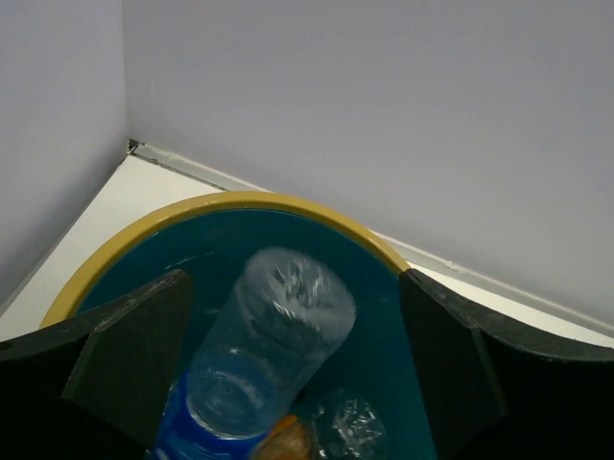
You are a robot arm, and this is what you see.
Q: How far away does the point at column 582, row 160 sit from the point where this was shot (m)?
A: approx. 0.521 meters
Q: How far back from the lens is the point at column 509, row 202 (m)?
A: approx. 0.599 meters
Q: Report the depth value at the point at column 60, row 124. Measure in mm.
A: approx. 448 millimeters
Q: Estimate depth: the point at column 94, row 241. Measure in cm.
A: approx. 50.6 centimeters
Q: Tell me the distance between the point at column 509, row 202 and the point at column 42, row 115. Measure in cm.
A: approx. 65.0 centimeters
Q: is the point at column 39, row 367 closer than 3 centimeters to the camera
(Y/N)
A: N
